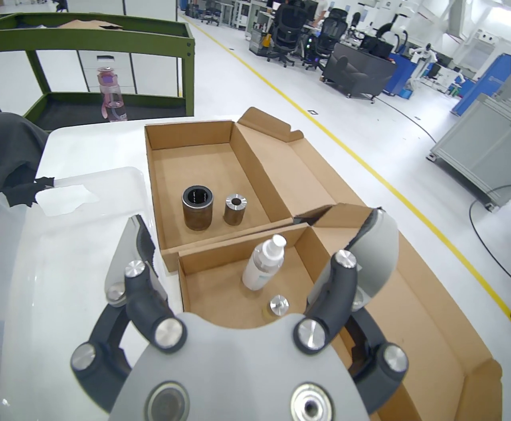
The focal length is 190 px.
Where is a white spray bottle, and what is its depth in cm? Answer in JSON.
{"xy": [262, 264], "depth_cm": 24.2}
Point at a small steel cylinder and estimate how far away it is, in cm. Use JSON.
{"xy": [235, 209], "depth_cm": 34.1}
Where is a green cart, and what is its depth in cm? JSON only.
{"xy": [101, 40], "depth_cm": 49.7}
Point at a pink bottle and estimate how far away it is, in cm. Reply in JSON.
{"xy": [110, 93], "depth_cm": 73.0}
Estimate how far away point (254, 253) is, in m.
0.256
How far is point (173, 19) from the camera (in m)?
1.332
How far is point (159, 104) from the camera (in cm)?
95.6
